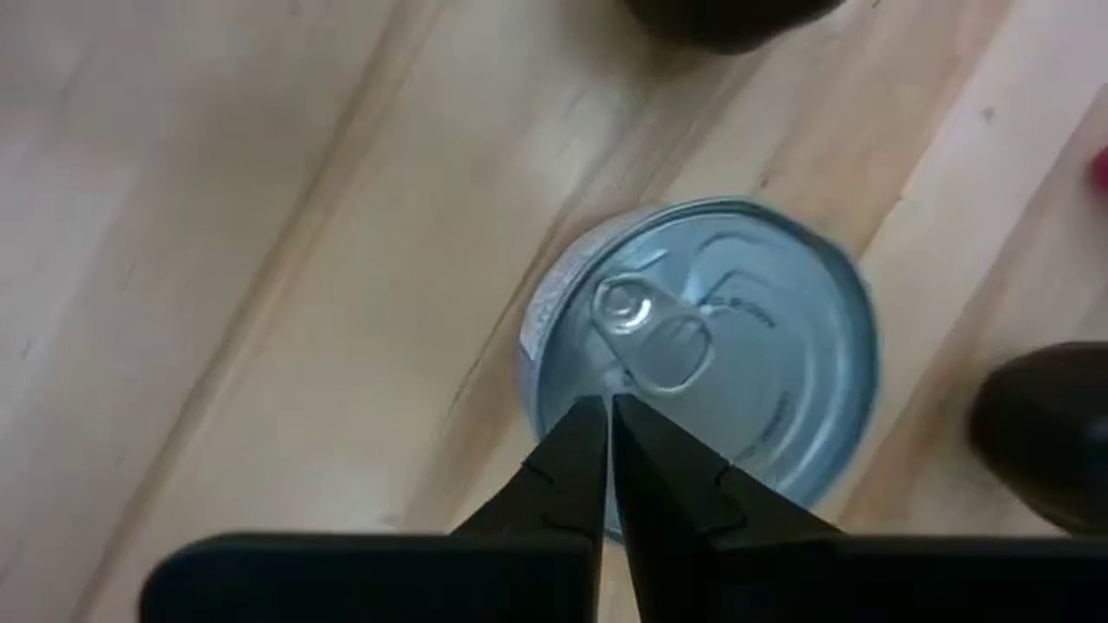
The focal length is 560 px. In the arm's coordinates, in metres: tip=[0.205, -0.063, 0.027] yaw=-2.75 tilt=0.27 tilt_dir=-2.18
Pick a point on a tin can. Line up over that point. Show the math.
Tin can: pixel (702, 364)
Going straight down, the gripper lands at: (585, 385)
Offset right in the image ≈ 0.028 m
Offset up in the image ≈ 0.004 m
Image right, in the arm's axes = (cos(yaw), sin(yaw)) = (cos(-2.75), sin(-2.75)) = (-0.924, -0.382)
Image up, in the arm's axes = (-sin(yaw), cos(yaw)) = (0.382, -0.924)
Move = offset right × image right + offset up × image up = 0.028 × (-0.924, -0.382) + 0.004 × (0.382, -0.924) = (-0.024, -0.014) m
Goal = tip + move = (0.205, -0.063) + (-0.024, -0.014) = (0.181, -0.077) m
Length of the move = √((-0.024)² + (-0.014)²) = 0.028 m
Already lined up (within 0.02 m)? 0.028 ≥ 0.02, so no
